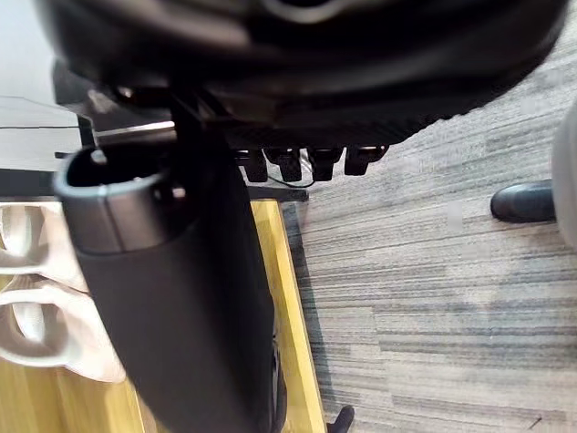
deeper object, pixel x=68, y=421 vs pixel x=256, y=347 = pixel x=68, y=421
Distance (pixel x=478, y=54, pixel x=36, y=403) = 58.3 cm
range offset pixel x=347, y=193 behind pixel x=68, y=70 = 58.5 cm
